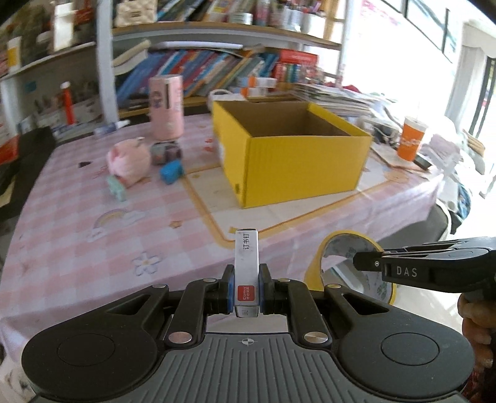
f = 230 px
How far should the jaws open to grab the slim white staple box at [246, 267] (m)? approximately 0.013 m
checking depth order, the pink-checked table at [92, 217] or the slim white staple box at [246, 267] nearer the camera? the slim white staple box
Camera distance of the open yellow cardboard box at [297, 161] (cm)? approximately 33.5 cm
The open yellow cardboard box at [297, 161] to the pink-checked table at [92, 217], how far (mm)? approximately 339 mm
